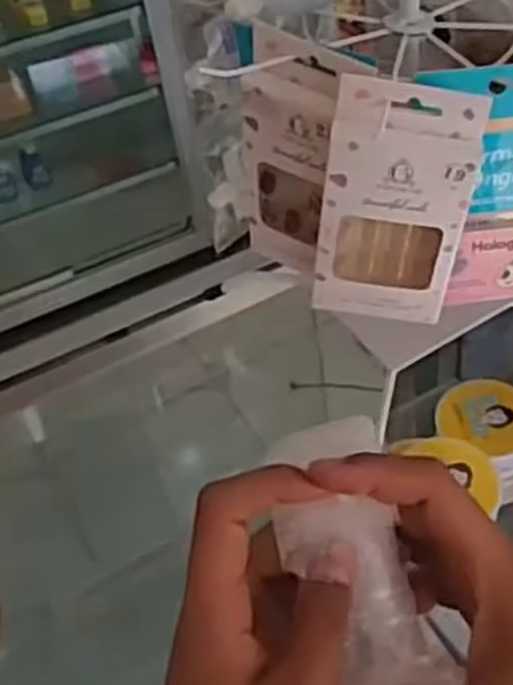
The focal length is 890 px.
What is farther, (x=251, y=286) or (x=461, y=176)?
(x=251, y=286)

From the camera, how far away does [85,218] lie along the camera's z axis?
211.6 centimetres

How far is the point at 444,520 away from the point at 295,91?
208mm

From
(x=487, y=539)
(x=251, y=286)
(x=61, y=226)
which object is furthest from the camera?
(x=61, y=226)

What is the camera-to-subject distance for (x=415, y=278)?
452 millimetres

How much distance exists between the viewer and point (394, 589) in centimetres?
35.6

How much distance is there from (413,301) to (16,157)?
1.620 meters

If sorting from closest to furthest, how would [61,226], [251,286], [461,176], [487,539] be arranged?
[487,539] < [461,176] < [251,286] < [61,226]

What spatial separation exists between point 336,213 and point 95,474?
1461mm

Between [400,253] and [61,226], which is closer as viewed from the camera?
[400,253]

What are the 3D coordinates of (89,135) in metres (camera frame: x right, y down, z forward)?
(-0.358, -0.457, 1.983)

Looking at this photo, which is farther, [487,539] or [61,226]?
[61,226]

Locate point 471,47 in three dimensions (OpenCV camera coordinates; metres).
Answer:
(0.115, -0.158, 0.457)

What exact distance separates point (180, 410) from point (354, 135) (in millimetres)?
1512

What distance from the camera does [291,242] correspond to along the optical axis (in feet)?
1.609

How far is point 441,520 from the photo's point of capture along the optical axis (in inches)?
13.29

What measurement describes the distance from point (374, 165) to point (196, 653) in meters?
0.214

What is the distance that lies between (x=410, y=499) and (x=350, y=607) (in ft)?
0.163

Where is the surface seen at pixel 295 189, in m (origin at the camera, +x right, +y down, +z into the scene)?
(0.021, -0.081, 0.466)

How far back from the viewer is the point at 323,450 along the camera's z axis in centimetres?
35.7

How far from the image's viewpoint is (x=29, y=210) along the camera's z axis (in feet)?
6.607

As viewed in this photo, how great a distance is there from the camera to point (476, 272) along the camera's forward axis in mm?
470

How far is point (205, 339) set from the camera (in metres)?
1.886
